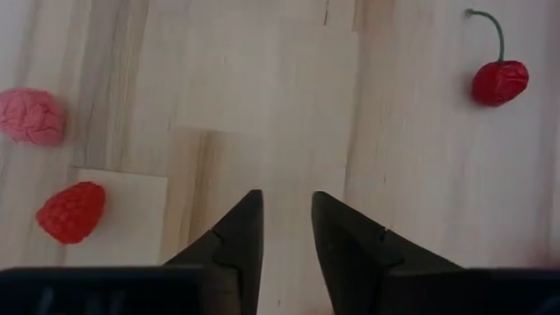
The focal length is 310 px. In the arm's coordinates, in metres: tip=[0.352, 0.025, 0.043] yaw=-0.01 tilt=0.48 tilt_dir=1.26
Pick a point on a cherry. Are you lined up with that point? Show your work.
Cherry: at (499, 80)
Spot straight below the gripper: (263, 201)
Offset right in the picture ≈ 0.128 m
Offset up in the picture ≈ 0.065 m
Picture right, in the arm's axes = (cos(yaw), sin(yaw)) = (cos(-0.01), sin(-0.01)) = (1.000, -0.010)
Picture up, in the arm's axes = (-sin(yaw), cos(yaw)) = (0.010, 1.000)
Move = offset right × picture right + offset up × picture up = 0.128 × (1.000, -0.010) + 0.065 × (0.010, 1.000) = (0.129, 0.064) m
Target = tip + move = (0.352, 0.025) + (0.129, 0.064) = (0.481, 0.089) m
Length of the move = √(0.129² + 0.064²) = 0.144 m
Lined up (within 0.02 m)? 0.144 ≥ 0.02, so no
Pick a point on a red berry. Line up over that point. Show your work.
Red berry: at (71, 211)
Spot straight below the gripper: (263, 201)
Offset right in the picture ≈ -0.085 m
Offset up in the picture ≈ -0.002 m
Picture right, in the arm's axes = (cos(yaw), sin(yaw)) = (cos(-0.01), sin(-0.01)) = (1.000, -0.010)
Picture up, in the arm's axes = (-sin(yaw), cos(yaw)) = (0.010, 1.000)
Move = offset right × picture right + offset up × picture up = -0.085 × (1.000, -0.010) + (-0.002) × (0.010, 1.000) = (-0.085, -0.001) m
Target = tip + move = (0.352, 0.025) + (-0.085, -0.001) = (0.267, 0.024) m
Length of the move = √((-0.085)² + (-0.001)²) = 0.085 m
Lined up to begin with (within 0.02 m)? 0.085 ≥ 0.02, so no
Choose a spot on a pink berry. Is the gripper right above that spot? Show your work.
Pink berry: at (30, 115)
Spot straight below the gripper: (263, 201)
Offset right in the picture ≈ -0.101 m
Offset up in the picture ≈ 0.038 m
Picture right, in the arm's axes = (cos(yaw), sin(yaw)) = (cos(-0.01), sin(-0.01)) = (1.000, -0.010)
Picture up, in the arm's axes = (-sin(yaw), cos(yaw)) = (0.010, 1.000)
Move = offset right × picture right + offset up × picture up = -0.101 × (1.000, -0.010) + 0.038 × (0.010, 1.000) = (-0.101, 0.039) m
Target = tip + move = (0.352, 0.025) + (-0.101, 0.039) = (0.251, 0.064) m
Length of the move = √((-0.101)² + 0.039²) = 0.108 m
Lined up (within 0.02 m)? 0.108 ≥ 0.02, so no
